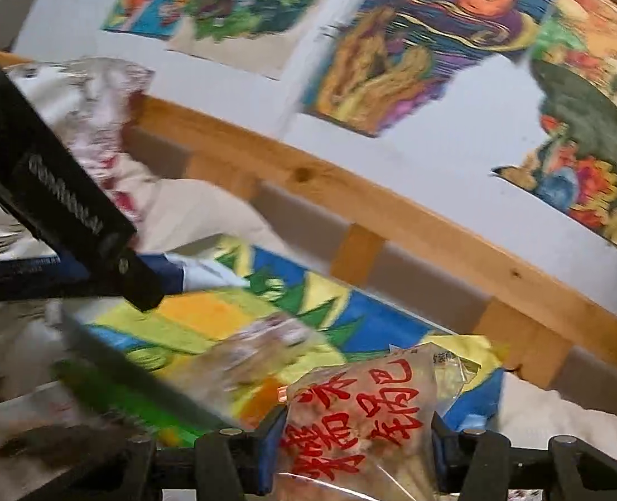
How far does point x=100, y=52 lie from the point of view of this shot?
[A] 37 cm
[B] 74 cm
B
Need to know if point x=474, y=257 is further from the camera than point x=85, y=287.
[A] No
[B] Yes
B
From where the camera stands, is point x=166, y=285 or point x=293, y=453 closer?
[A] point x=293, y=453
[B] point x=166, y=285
A
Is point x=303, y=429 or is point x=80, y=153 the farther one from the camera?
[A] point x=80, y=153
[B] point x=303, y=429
A
